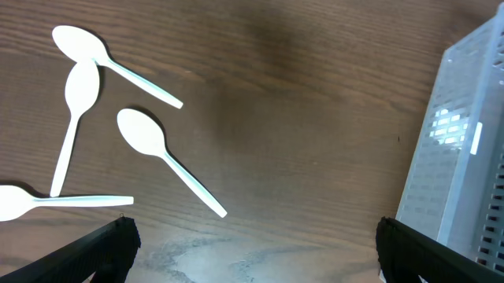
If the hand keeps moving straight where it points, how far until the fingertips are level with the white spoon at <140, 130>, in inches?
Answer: 8.0 in ahead.
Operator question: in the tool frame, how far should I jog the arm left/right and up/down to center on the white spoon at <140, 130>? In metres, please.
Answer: The sideways and vertical offset from the gripper's axis to the white spoon at <140, 130> is 0.133 m to the left and 0.047 m down.
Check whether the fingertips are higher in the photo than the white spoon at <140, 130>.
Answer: No.
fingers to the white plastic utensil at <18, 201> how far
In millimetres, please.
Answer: I'd put it at 318 mm.
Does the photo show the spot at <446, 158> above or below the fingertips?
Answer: The spot at <446, 158> appears above the fingertips in the photo.
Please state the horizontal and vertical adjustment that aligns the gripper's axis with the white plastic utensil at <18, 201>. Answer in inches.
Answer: The gripper should go 10.2 in to the left and 4.3 in down.
